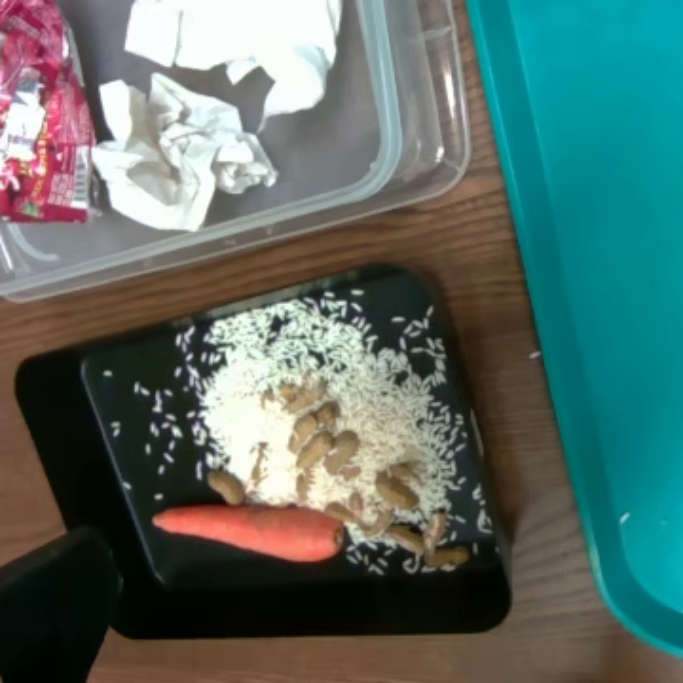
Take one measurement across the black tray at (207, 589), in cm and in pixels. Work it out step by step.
Actual span ≈ 19.4 cm
Edges: (221, 308), (303, 634)
Span in the image = √((303 - 221)² + (634 - 308)²) = 336 px
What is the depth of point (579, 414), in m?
0.291
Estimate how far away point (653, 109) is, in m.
0.256
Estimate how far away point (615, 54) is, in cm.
25.6
